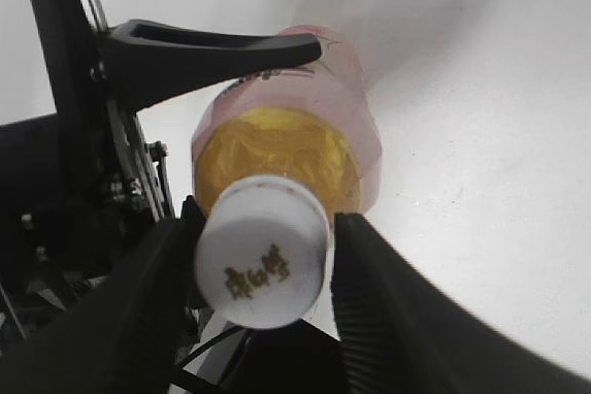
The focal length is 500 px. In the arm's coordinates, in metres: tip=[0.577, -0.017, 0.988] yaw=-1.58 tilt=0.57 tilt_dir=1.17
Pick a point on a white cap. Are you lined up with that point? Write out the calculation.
White cap: at (263, 244)
Going straight down, the gripper lands at: (259, 252)
Error right in the image ≈ 0.005 m
Error up in the image ≈ 0.005 m
Image right, in the arm's axes = (cos(yaw), sin(yaw)) = (cos(-1.58), sin(-1.58)) = (-0.009, -1.000)
Image up, in the arm's axes = (-sin(yaw), cos(yaw)) = (1.000, -0.009)
Move = error right × image right + error up × image up = 0.005 × (-0.009, -1.000) + 0.005 × (1.000, -0.009) = (0.005, -0.005) m
Target = tip + move = (0.577, -0.017) + (0.005, -0.005) = (0.582, -0.022) m
Distance to move = √(0.005² + (-0.005)²) = 0.007 m
Lined up (within 0.02 m)? 0.007 < 0.02, so yes
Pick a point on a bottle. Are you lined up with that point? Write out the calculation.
Bottle: at (286, 149)
Going straight down, the gripper lands at: (259, 252)
Error right in the image ≈ -0.011 m (measured parallel to the ground, though from here the point appears right of the landing spot)
Error up in the image ≈ 0.017 m
Image right, in the arm's axes = (cos(yaw), sin(yaw)) = (cos(-1.58), sin(-1.58)) = (-0.009, -1.000)
Image up, in the arm's axes = (-sin(yaw), cos(yaw)) = (1.000, -0.009)
Move = error right × image right + error up × image up = -0.011 × (-0.009, -1.000) + 0.017 × (1.000, -0.009) = (0.017, 0.011) m
Target = tip + move = (0.577, -0.017) + (0.017, 0.011) = (0.594, -0.006) m
Distance to move = √(0.017² + 0.011²) = 0.02025 m
Lined up (within 0.02 m)? 0.02025 ≥ 0.02, so no
